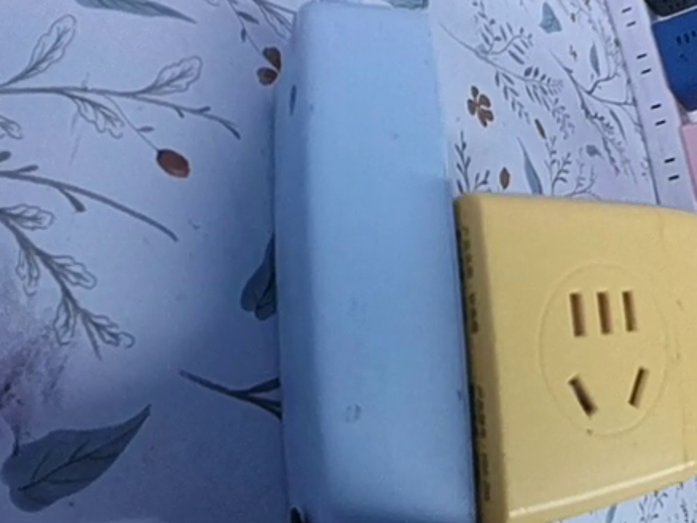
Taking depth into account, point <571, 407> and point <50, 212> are 10.0 cm apart.
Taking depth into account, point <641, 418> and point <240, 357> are 8.2 cm apart.
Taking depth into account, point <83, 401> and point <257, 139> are 7.2 cm apart.
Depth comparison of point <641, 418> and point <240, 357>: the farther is point <240, 357>.
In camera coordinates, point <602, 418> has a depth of 8.3 cm.
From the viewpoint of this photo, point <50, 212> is 9.3 cm away.
